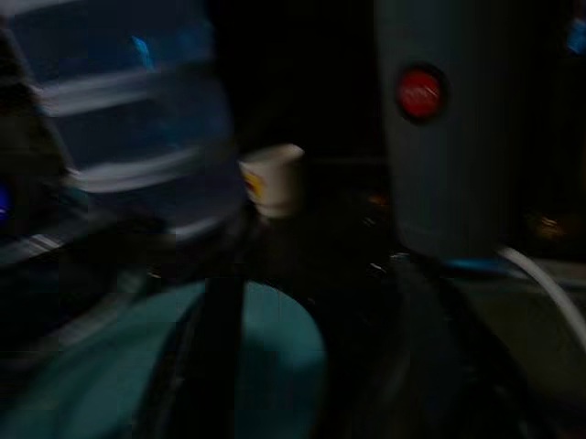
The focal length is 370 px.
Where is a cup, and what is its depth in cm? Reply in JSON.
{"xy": [271, 169], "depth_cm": 48.4}
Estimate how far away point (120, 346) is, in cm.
31.0
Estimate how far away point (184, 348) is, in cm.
7.1
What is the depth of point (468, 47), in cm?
27.9
